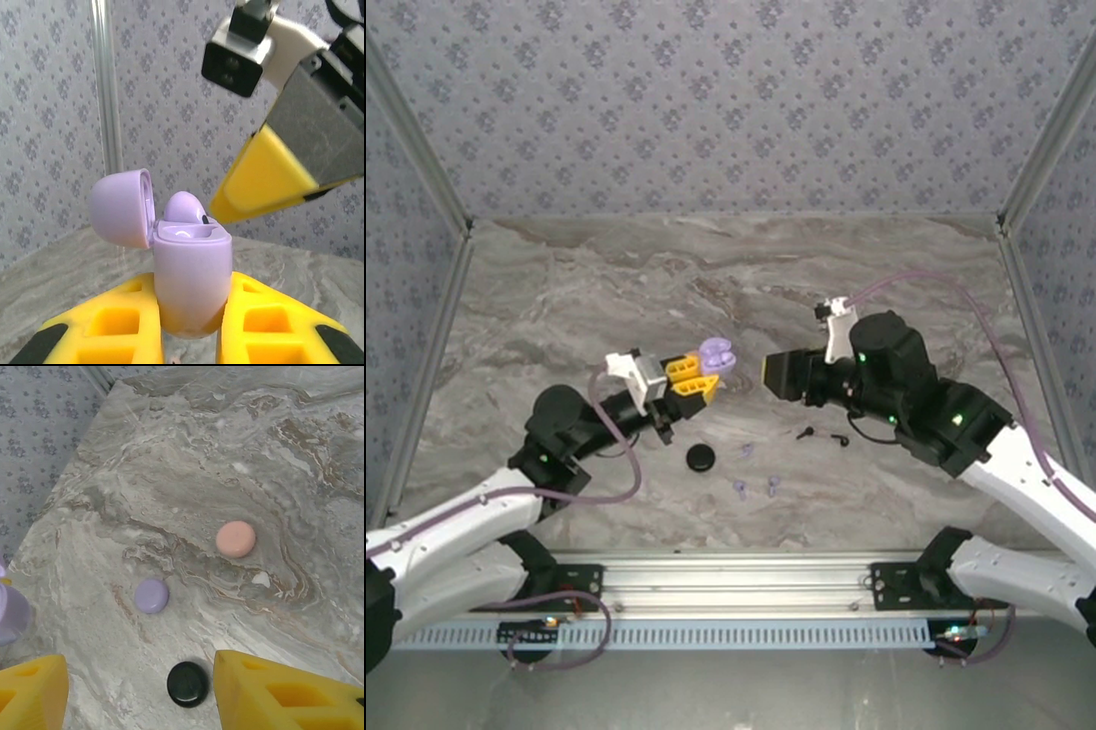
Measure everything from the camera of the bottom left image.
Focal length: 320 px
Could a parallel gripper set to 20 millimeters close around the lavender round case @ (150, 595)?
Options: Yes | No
No

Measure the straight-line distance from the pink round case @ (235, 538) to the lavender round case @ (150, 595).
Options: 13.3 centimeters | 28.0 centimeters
13.3 centimeters

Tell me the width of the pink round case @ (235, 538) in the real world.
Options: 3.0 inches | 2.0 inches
2.0 inches

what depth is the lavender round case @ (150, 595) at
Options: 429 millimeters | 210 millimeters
429 millimeters

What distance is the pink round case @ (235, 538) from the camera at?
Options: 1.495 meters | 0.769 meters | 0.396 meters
0.396 meters

